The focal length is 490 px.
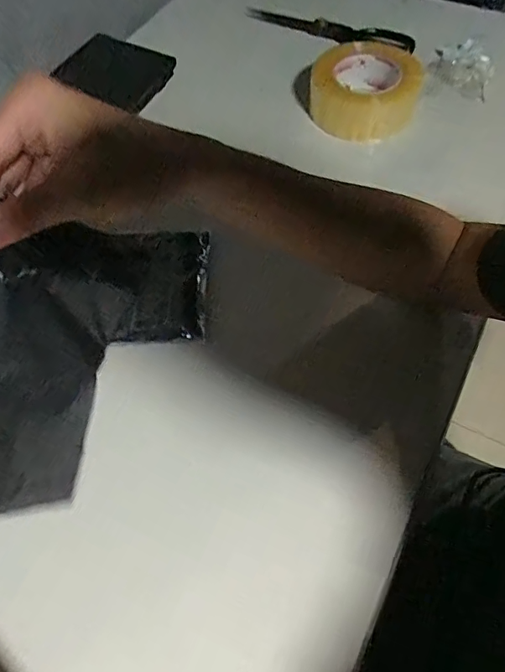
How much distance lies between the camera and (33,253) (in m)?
0.268

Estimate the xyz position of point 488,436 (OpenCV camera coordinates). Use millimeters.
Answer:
(552, 236, 1136)

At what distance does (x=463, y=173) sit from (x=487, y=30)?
0.726 ft

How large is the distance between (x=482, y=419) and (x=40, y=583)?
3.404ft

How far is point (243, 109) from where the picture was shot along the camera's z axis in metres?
0.832

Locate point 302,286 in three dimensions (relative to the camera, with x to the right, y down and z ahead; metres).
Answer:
(0.043, -0.042, 0.419)

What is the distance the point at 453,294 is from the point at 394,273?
0.162 feet

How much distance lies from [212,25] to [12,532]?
75.2cm

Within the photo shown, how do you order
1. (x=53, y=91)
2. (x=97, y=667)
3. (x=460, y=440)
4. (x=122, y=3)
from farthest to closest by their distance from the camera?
(x=460, y=440) > (x=122, y=3) > (x=97, y=667) > (x=53, y=91)

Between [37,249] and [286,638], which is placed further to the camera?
[286,638]

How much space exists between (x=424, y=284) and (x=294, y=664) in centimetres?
28.8

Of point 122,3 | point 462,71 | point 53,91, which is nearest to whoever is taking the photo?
point 53,91

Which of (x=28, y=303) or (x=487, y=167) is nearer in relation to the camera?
(x=28, y=303)

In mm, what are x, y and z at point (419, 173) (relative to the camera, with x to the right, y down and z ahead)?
(220, -214, 642)

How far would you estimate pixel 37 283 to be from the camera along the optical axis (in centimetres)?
27.4

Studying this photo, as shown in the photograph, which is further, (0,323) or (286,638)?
(286,638)

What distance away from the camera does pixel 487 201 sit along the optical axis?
2.209 feet

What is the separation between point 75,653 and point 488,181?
2.264ft

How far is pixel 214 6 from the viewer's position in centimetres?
74.0

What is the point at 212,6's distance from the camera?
741 mm

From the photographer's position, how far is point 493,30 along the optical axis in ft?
2.168

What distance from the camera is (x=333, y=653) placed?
321 mm

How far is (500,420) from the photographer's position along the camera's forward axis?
1112 millimetres
